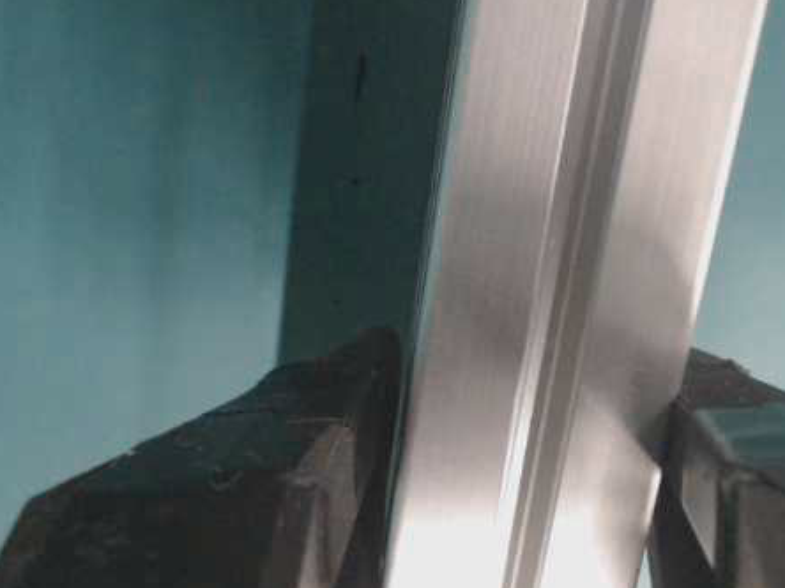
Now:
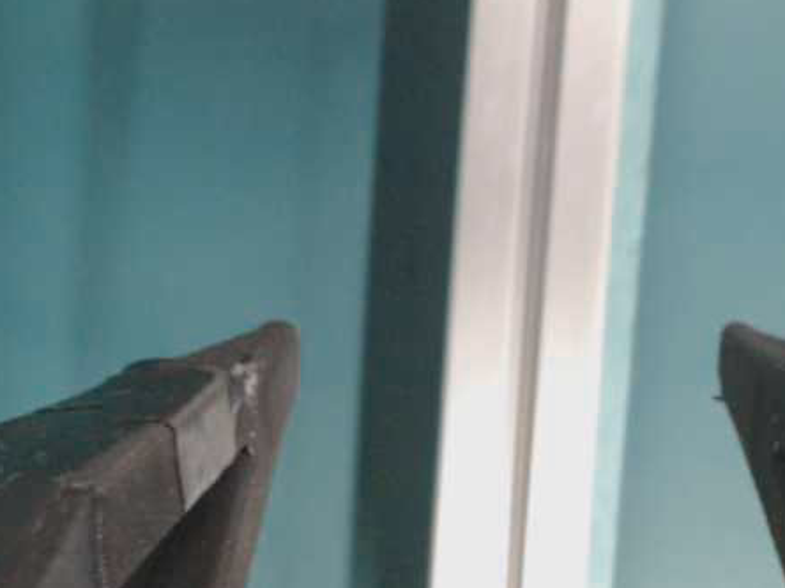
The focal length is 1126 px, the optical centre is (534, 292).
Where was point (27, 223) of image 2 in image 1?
out of view
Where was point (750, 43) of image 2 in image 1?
out of view
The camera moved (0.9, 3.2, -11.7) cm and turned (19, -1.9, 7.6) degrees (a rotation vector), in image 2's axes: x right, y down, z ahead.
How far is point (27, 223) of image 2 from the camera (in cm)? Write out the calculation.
Match in image 1: out of view, so can't triangulate
Estimated depth ≈ 28.5 cm
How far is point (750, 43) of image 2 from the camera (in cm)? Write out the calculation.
Match in image 1: out of view, so can't triangulate
Estimated depth ≈ 29.6 cm
